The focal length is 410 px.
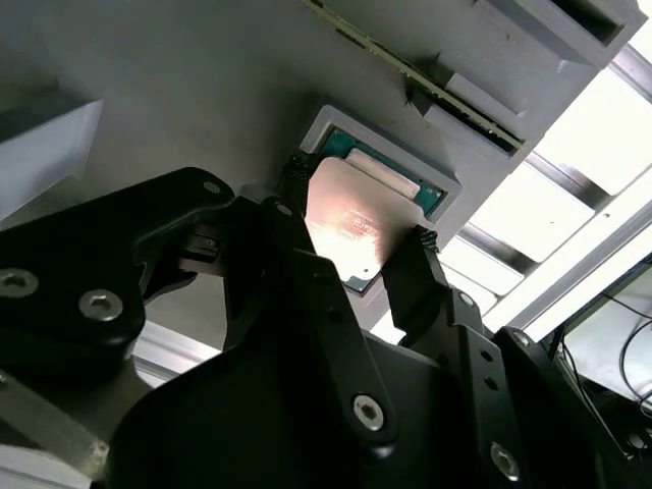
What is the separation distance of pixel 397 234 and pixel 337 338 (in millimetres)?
84

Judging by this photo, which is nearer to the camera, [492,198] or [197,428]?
[197,428]

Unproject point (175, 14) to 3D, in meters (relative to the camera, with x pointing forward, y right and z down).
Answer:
(0.126, -0.047, -0.072)

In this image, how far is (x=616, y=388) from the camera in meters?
1.284

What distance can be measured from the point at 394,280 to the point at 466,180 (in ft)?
0.154

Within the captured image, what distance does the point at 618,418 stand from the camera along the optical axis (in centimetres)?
148.6

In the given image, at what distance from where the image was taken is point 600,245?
176 mm

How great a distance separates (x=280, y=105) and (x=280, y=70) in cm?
1.1

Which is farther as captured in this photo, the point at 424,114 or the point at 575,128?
the point at 575,128

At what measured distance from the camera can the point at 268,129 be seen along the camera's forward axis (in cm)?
14.5

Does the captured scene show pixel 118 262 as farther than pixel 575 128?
No

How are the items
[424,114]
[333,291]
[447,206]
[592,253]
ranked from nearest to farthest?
[333,291]
[424,114]
[447,206]
[592,253]

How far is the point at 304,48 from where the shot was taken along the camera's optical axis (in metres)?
0.131

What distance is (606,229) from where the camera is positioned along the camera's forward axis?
0.172 meters

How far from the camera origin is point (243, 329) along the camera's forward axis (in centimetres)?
9.5

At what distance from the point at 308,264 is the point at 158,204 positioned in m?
0.037

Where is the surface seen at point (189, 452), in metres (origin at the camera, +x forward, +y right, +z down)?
(0.053, -0.018, 0.028)

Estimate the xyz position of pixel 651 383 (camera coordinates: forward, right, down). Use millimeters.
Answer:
(1270, 1039, 448)

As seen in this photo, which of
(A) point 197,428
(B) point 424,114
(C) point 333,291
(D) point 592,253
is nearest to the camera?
(A) point 197,428

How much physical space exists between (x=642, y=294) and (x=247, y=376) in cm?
132.9

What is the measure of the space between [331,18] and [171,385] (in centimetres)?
9.8

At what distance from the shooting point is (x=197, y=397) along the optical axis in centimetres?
6.1

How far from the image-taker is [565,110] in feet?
0.476
